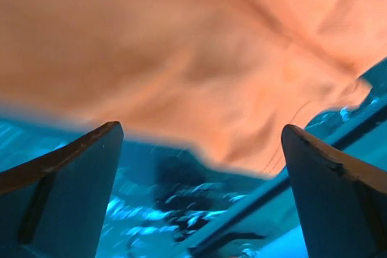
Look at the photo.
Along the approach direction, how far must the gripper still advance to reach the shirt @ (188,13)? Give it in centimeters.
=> Something like 4.0 centimeters.
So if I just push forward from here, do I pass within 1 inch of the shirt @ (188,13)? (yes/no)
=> No
